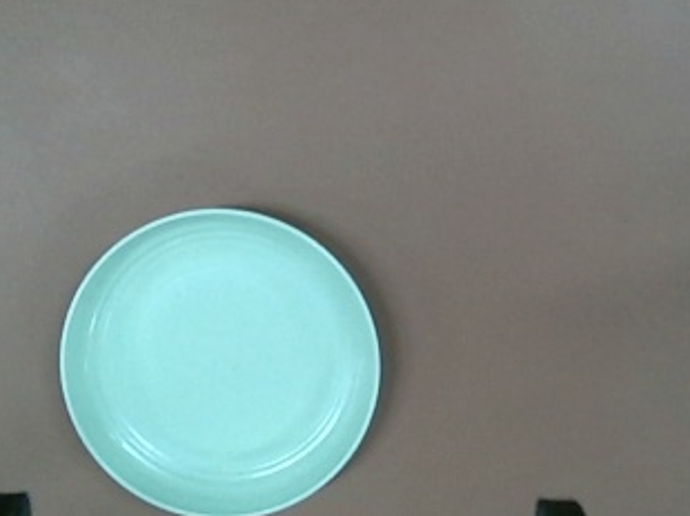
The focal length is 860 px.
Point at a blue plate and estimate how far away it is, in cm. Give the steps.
Position in the image: (221, 363)
Endpoints: (61, 364), (379, 364)
Apparent size = 379 − 61 = 318 px
Actual size ≈ 19.9 cm
Distance = focal length × actual size ÷ apparent size = 860 × 19.9 ÷ 318 = 53.8 cm
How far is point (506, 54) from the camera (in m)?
0.534
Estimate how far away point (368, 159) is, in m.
0.542
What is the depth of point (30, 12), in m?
0.536
